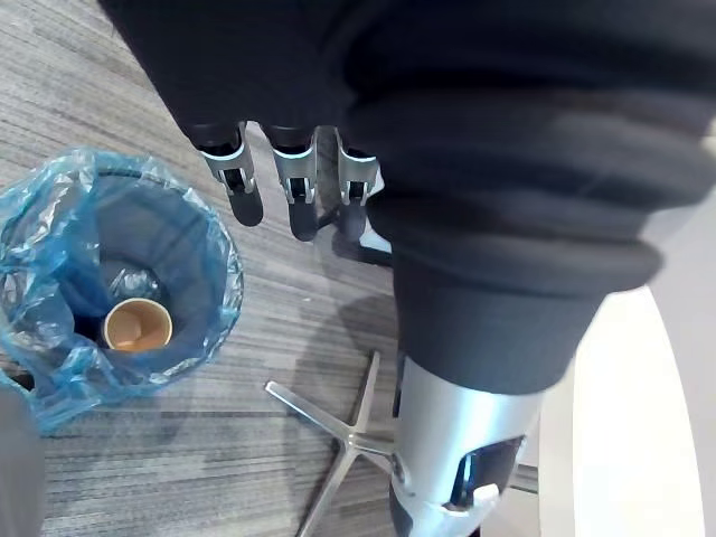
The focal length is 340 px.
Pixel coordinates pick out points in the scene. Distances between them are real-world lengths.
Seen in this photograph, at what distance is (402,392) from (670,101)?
0.072 meters

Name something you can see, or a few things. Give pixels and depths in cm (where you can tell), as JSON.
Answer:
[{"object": "blue bag", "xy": [45, 335], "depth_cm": 29.6}, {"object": "paper cup", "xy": [135, 326]}]

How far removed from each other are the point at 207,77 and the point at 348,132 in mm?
32

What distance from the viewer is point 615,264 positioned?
5.6 cm

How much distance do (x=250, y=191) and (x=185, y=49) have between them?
96 mm

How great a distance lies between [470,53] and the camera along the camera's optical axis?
0.150 ft

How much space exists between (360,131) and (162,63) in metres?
0.043

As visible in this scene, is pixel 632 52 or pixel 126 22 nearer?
pixel 632 52

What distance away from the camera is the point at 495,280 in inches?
2.27

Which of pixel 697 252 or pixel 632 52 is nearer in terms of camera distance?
pixel 632 52

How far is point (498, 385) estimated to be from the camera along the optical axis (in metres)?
0.068

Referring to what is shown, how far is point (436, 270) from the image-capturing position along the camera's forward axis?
6.3 cm

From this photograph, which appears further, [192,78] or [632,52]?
[192,78]

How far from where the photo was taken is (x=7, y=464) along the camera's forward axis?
194mm

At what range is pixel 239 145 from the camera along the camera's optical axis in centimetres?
12.4

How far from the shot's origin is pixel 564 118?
45 mm

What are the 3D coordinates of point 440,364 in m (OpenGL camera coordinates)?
(0.015, -0.018, -0.071)

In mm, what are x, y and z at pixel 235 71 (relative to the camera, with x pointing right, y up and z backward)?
(-26, 41, -67)
